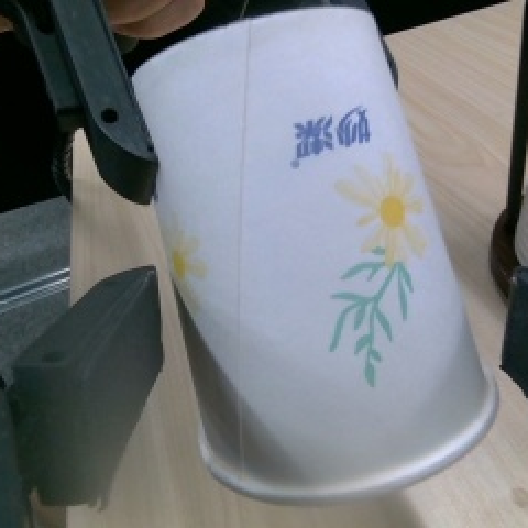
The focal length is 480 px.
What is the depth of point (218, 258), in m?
0.072
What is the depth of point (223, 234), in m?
0.071
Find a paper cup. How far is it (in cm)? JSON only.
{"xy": [346, 390], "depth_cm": 7.1}
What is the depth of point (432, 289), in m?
0.080
